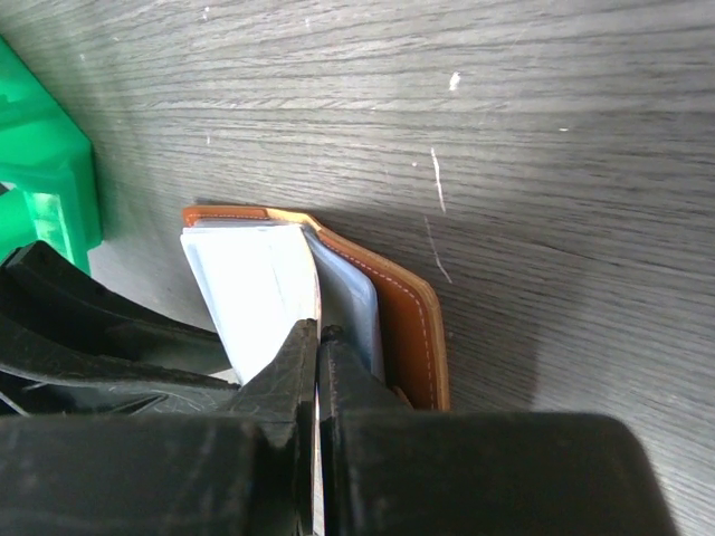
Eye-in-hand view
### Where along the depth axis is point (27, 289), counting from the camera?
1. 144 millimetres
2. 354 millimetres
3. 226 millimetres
3

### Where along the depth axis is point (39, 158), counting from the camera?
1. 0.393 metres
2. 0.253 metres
2

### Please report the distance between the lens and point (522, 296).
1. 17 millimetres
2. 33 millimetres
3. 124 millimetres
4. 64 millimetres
3

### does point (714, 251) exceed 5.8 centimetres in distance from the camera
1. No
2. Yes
2

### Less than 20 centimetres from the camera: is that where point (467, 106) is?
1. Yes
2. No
1

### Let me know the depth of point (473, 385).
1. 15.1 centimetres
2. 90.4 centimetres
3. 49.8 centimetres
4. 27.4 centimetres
1

